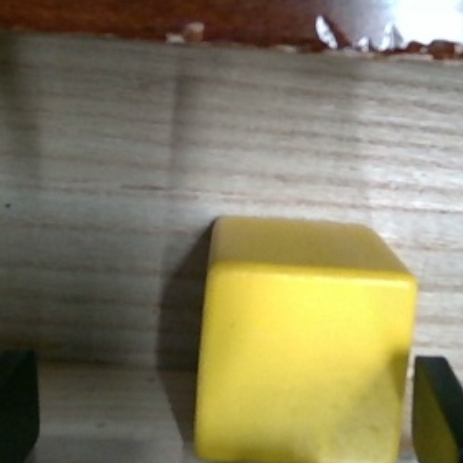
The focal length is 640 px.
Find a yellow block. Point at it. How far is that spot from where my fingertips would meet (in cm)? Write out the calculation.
Where the fingertips would meet: at (231, 371), depth ~ 16.4 cm
Yellow block: at (311, 300), depth ~ 15.0 cm
Forward = object depth - fingertip depth = 15.0 - 16.4 = -1.4 cm
Right of the fingertips ~ 2.0 cm
Down from the fingertips ~ -2.2 cm
Total distance = sqrt(forward**2 + right**2 + down**2) = sqrt((-1.4)**2 + 2.0**2 + (-2.2)**2) = 3.3 cm
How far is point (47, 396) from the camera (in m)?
0.18
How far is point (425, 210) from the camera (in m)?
0.20
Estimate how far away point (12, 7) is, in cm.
10.4
